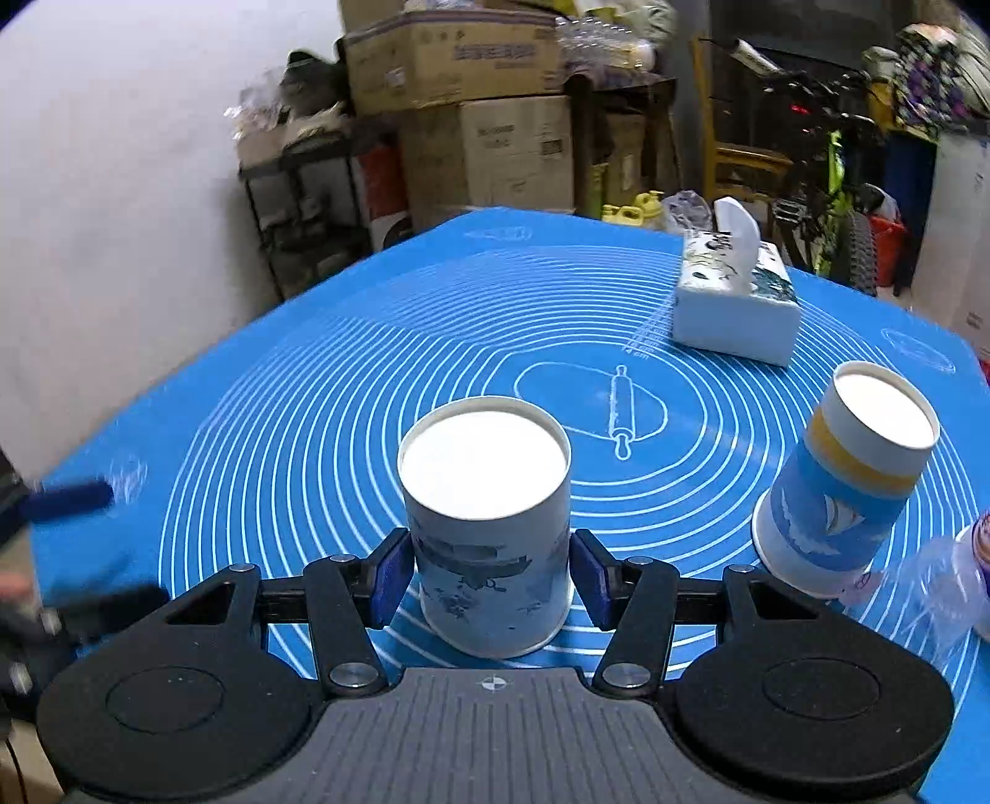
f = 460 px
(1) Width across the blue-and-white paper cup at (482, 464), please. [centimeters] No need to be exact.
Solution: 5cm.
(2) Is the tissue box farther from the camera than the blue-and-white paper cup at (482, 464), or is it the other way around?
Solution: The tissue box.
